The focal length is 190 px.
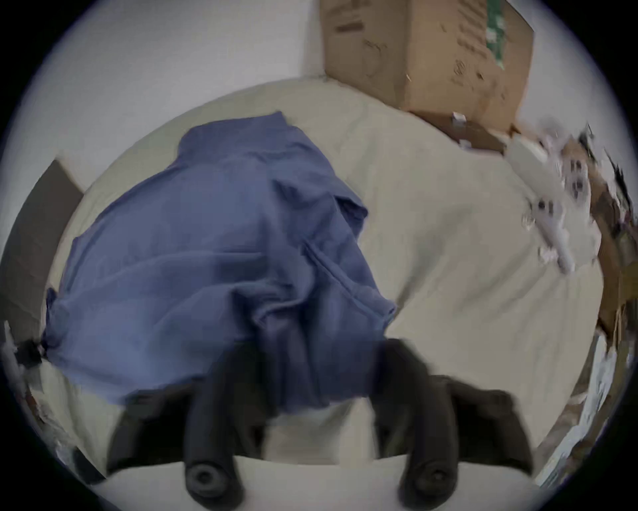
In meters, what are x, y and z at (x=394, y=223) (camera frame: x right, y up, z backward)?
(0.065, 0.028, -0.152)

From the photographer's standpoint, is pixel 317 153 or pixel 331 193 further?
pixel 317 153

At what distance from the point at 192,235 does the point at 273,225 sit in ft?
0.282

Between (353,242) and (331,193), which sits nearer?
(353,242)

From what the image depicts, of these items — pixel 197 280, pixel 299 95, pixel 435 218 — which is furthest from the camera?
pixel 299 95

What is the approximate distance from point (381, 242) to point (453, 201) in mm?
110

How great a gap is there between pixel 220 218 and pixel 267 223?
2.10 inches

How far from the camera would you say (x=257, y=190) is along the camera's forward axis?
17.7 cm

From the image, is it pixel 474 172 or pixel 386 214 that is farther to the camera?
pixel 474 172

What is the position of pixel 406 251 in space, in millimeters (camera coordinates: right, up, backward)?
(69, 4, -139)

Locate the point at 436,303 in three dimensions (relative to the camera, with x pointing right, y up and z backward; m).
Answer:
(0.086, -0.035, -0.118)

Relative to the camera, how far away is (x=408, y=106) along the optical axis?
0.299 m

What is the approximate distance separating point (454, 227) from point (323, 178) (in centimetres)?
13.9

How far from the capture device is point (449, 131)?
26.0cm

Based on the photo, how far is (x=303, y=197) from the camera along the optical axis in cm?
16.5

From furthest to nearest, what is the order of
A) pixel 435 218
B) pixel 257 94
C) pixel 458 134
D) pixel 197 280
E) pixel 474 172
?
pixel 257 94 → pixel 458 134 → pixel 474 172 → pixel 435 218 → pixel 197 280

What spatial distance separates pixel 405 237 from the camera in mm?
145

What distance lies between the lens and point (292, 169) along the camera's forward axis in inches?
7.49

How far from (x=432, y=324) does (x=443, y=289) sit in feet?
0.097

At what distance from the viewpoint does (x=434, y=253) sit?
13.7 cm

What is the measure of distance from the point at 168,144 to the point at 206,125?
0.194 meters

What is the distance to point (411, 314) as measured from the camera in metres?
0.116

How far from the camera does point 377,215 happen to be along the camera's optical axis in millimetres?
157
